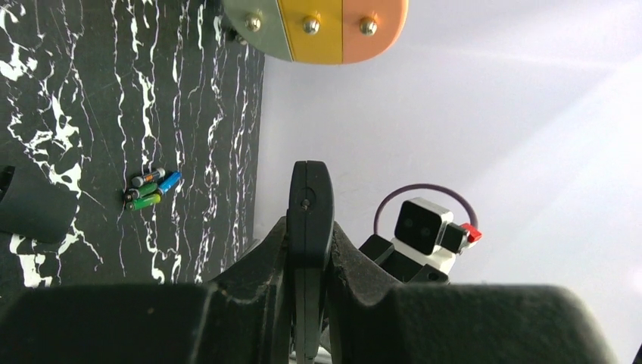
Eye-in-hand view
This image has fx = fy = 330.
the spot at pixel (x=493, y=154) depth value = 28.2 inches.
the spot at pixel (x=433, y=152) ↔ the spot at pixel (x=493, y=154) distance = 5.1 inches.
real distance the spot at pixel (x=316, y=132) to the spot at pixel (x=275, y=213) = 8.8 inches.
the spot at pixel (x=316, y=132) depth from viewpoint = 30.2 inches.
viewer distance to the spot at pixel (x=275, y=213) = 32.0 inches.
the spot at pixel (x=91, y=174) distance from viewpoint = 10.5 inches.
the spot at pixel (x=29, y=132)-the spot at pixel (x=433, y=183) closer to camera = The spot at pixel (x=29, y=132).
